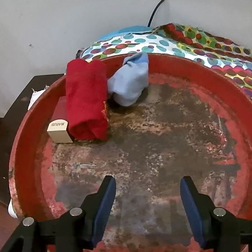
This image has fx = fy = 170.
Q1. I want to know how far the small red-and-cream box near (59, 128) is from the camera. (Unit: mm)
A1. 180mm

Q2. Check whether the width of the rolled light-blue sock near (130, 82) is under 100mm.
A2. yes

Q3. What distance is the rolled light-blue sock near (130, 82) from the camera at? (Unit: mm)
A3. 207mm

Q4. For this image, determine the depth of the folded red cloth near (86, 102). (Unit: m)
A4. 0.175m

